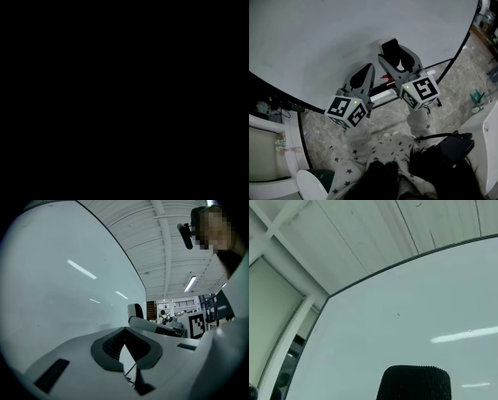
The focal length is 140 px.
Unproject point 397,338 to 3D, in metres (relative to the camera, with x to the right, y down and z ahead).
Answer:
(0.046, 0.074, 0.266)

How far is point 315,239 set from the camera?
172.0 cm

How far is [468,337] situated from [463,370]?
56mm

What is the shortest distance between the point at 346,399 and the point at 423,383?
22.2cm

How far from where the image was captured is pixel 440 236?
4.413ft

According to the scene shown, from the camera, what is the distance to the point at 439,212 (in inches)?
48.26

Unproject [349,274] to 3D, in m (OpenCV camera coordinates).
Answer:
(-0.311, -0.329, 1.913)

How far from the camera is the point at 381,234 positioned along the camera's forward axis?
4.977ft

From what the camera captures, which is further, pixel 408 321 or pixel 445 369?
pixel 408 321

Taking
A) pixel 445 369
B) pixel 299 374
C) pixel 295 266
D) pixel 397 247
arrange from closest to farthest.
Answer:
pixel 445 369 → pixel 299 374 → pixel 397 247 → pixel 295 266

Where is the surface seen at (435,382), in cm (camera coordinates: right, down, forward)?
(4.1, 5.6, 7.8)

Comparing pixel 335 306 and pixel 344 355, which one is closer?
pixel 344 355

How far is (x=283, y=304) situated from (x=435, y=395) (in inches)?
79.83

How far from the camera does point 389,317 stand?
0.331m

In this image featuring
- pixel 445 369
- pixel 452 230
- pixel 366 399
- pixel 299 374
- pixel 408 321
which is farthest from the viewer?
pixel 452 230

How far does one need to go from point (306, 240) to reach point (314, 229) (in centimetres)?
17.3

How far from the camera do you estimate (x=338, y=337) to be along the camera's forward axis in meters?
0.412

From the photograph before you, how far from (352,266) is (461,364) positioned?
5.914 ft

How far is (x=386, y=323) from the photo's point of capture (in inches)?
12.59

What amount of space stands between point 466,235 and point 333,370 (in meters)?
1.639

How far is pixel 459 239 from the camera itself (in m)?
1.309

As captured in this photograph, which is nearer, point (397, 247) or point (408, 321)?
point (408, 321)

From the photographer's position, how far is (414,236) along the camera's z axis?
1.431 meters
